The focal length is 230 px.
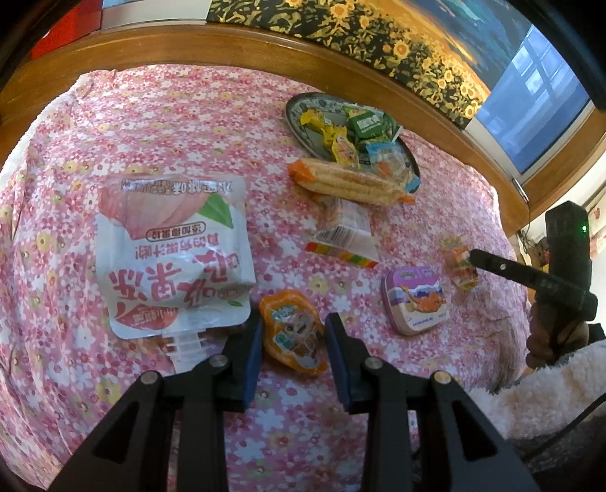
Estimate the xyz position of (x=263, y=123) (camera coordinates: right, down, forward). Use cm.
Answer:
(-2.9, -12.9, 19.6)

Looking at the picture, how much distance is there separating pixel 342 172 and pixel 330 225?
0.037 meters

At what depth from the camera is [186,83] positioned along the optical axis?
0.188m

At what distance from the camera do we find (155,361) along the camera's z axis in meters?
0.083

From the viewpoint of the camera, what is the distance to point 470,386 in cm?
11.5

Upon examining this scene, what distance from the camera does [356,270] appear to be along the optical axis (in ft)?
0.502

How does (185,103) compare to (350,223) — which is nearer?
(350,223)

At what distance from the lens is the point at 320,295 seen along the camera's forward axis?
0.446ft

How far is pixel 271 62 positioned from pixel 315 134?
0.410 feet

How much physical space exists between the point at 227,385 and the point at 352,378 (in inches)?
1.71

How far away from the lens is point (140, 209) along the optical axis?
0.083 meters

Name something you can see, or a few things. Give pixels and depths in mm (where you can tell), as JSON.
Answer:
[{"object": "clear rainbow-edged packet", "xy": [347, 235]}, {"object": "patterned plate", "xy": [310, 102], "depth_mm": 241}, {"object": "long orange-ended cracker pack", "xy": [349, 184], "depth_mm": 145}, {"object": "purple tin", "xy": [415, 299], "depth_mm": 142}, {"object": "wooden headboard", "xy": [189, 49]}, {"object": "orange snack cup", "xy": [292, 331], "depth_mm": 104}]

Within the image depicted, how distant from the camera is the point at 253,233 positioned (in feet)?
0.449

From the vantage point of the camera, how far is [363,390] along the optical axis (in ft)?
0.222

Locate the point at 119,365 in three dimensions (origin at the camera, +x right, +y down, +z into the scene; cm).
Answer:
(-7.9, 4.9, 7.4)

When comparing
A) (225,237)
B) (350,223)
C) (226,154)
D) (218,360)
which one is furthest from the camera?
(226,154)

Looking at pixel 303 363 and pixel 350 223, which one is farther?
pixel 350 223

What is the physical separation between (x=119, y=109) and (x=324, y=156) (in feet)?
0.716
